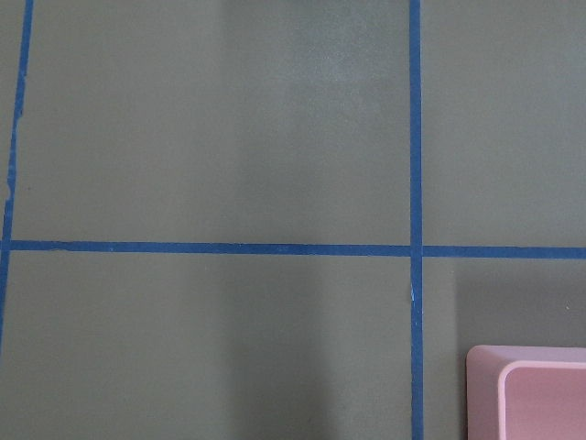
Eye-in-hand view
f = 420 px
[request] Checking: how far is the spot at (100, 27) from my camera right now (meters)? Leave out the unit.
[reply] 0.439
[request] Please report the distance between the lens and the spot at (465, 298). Measure in meters. Leave out the unit.
[reply] 0.375
[request] Could you estimate how far the spot at (20, 195) is from the camera (meters)? Leave out the unit.
[reply] 0.430
